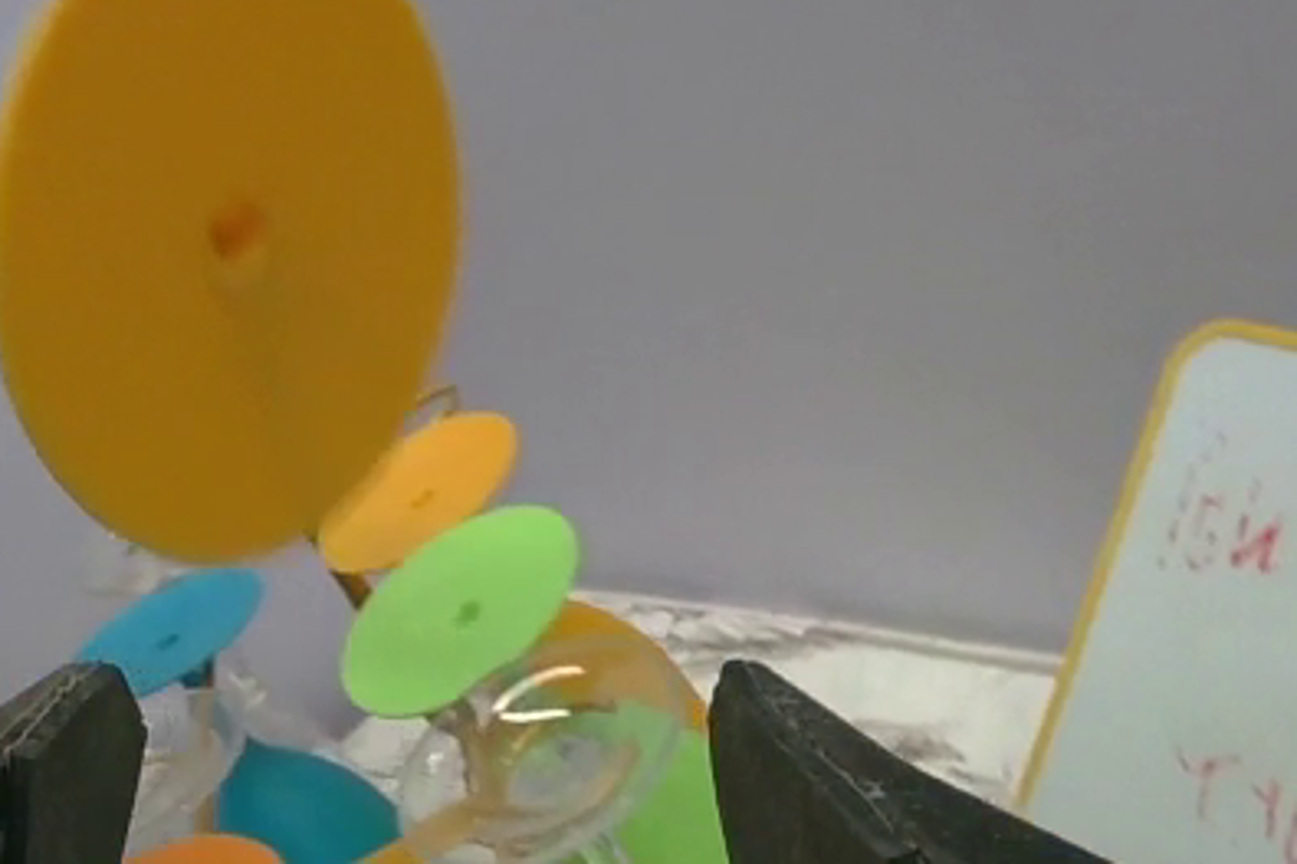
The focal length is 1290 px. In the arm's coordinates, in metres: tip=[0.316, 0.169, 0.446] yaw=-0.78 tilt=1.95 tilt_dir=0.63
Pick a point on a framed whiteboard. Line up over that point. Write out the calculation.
Framed whiteboard: at (1278, 721)
Where the gripper would land: (415, 693)
Error right in the image ≈ 0.199 m
Error up in the image ≈ 0.252 m (measured parallel to the ground, though from here the point appears below the landing spot)
Image right, in the arm's axes = (cos(yaw), sin(yaw)) = (cos(-0.78), sin(-0.78)) = (0.711, -0.703)
Image up, in the arm's axes = (-sin(yaw), cos(yaw)) = (0.703, 0.711)
Move = error right * image right + error up * image up = 0.199 * (0.711, -0.703) + 0.252 * (0.703, 0.711) = (0.319, 0.039) m
Goal = tip + move = (0.316, 0.169) + (0.319, 0.039) = (0.635, 0.208) m
Length of the move = sqrt(0.319^2 + 0.039^2) = 0.321 m
Lined up before moving (within 0.02 m)? 0.321 >= 0.02, so no
